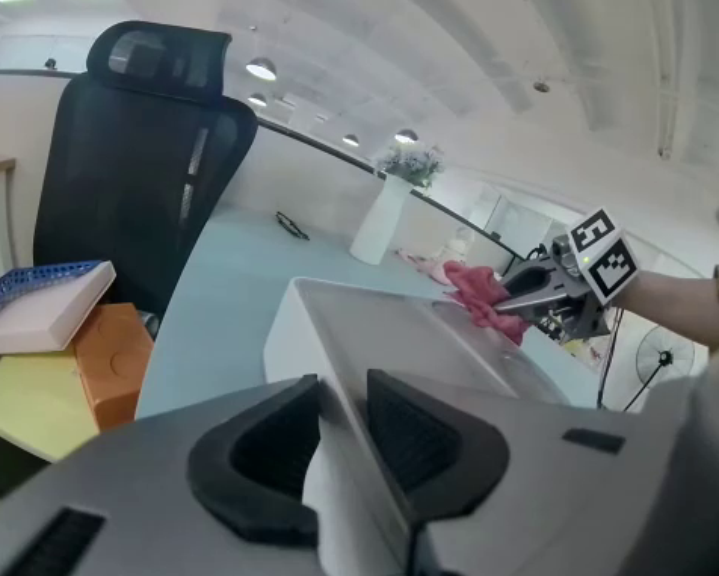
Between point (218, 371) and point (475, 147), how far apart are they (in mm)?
4716

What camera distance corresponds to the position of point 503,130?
3.028 m

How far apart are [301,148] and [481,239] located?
0.997 m

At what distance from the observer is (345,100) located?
3887 millimetres

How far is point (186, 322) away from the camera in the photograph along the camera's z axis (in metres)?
0.186

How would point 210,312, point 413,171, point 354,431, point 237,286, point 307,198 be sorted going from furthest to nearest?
point 307,198 > point 413,171 > point 237,286 > point 210,312 > point 354,431

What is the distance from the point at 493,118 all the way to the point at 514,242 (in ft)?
7.584

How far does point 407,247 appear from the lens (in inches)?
35.90

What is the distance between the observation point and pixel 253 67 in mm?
2228

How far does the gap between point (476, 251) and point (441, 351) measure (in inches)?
45.10

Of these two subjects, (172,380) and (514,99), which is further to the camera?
(514,99)

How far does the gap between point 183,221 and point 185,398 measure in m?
0.402

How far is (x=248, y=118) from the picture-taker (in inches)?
13.92

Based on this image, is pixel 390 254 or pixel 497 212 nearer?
pixel 390 254

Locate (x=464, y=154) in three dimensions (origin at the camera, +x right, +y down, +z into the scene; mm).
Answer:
(1988, -2384, 3599)

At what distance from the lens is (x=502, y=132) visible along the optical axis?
10.006 feet

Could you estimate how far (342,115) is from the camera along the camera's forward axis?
4290 millimetres

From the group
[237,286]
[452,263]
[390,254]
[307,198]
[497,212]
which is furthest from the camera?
[497,212]

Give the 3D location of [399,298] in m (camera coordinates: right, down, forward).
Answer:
(0.038, 0.010, 0.218)

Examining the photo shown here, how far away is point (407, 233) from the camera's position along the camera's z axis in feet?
2.889

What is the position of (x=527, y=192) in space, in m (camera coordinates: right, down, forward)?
(2.637, -1.380, 2.930)

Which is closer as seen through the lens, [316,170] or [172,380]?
[172,380]

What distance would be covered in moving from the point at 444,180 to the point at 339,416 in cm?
469.1
